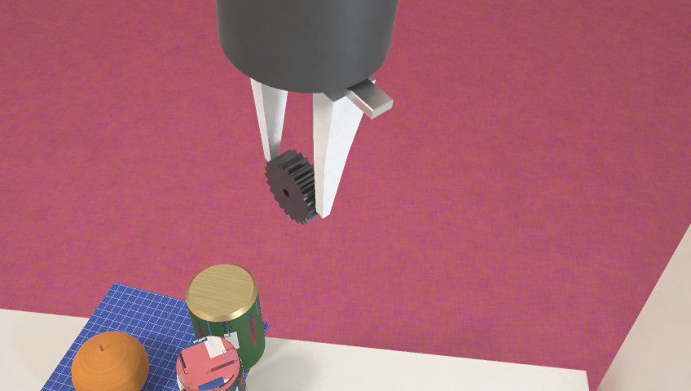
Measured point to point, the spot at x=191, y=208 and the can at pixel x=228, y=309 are 122 centimetres apart.
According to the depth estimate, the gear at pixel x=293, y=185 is 40 centimetres from the camera.
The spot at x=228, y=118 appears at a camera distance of 212 centimetres.
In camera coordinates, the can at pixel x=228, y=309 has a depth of 66 centimetres.
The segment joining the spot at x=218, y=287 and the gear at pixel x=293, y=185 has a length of 31 centimetres.
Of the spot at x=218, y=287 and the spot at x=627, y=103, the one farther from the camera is the spot at x=627, y=103.
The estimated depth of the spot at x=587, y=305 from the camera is 162 centimetres.
